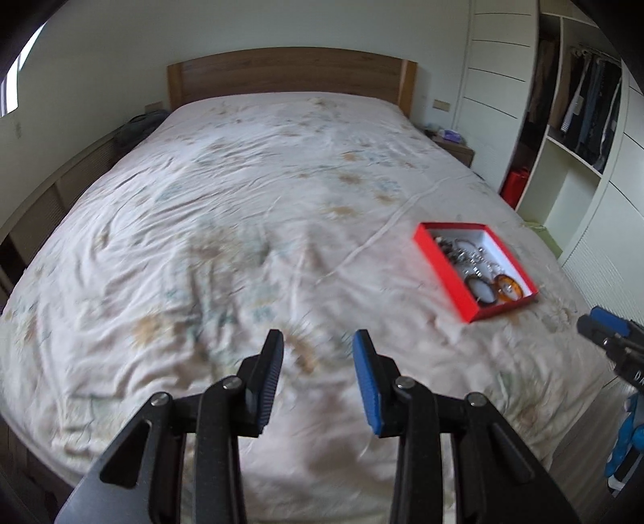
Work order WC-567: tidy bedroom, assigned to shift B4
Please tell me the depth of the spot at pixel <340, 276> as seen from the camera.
roughly 38.3 centimeters
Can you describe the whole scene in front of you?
You are facing a bed with a wooden headboard and a pale, floral-patterned cover, with your two dark gripper fingers in the foreground. An open red-edged box holding bangles and other jewelry sits on the bed. To the right, a white wardrobe stands partly open with dark clothes hanging inside.
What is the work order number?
The work order number is WC-567.
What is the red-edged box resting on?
The red-edged box is resting on the bed.
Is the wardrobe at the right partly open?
Yes, it is.
